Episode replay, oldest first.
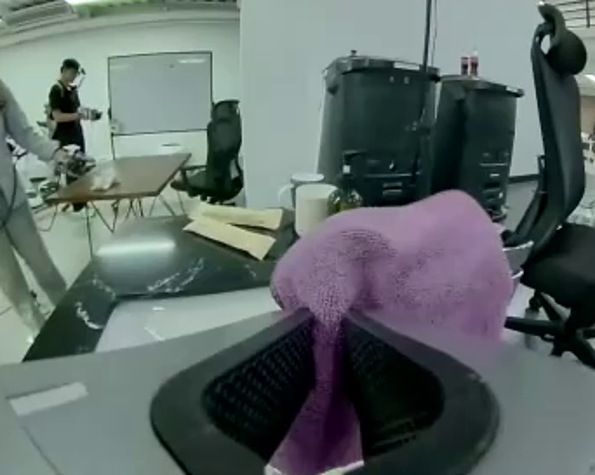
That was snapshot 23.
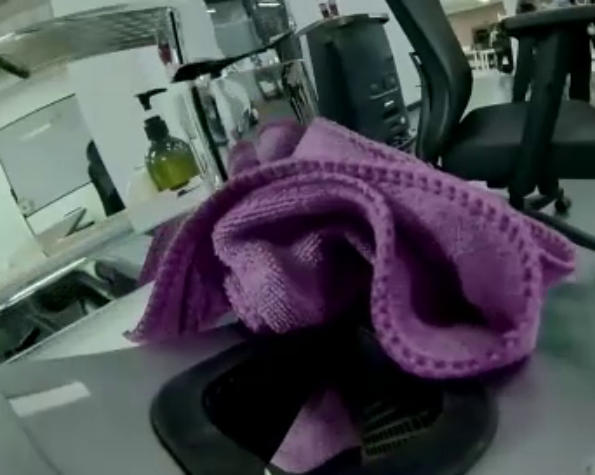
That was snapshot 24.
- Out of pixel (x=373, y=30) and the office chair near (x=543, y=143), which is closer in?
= office chair near (x=543, y=143)
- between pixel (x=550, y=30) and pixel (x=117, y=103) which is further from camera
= pixel (x=117, y=103)
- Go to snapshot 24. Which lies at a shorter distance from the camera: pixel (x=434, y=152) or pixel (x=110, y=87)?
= pixel (x=434, y=152)
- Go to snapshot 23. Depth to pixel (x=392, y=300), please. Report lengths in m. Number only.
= 0.118
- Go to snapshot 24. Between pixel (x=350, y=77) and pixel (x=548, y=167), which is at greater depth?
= pixel (x=350, y=77)
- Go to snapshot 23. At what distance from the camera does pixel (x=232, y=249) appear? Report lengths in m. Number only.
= 0.475
